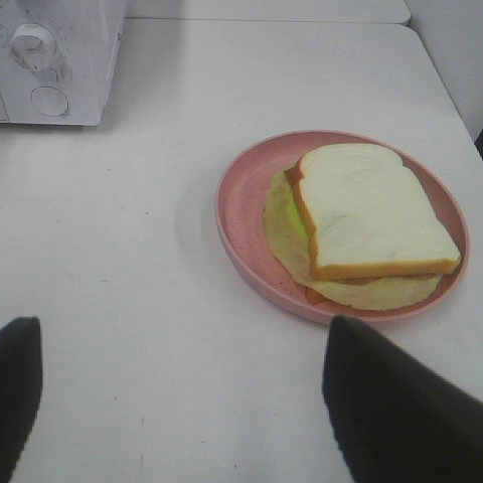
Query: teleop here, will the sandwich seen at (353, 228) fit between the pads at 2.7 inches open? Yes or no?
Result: no
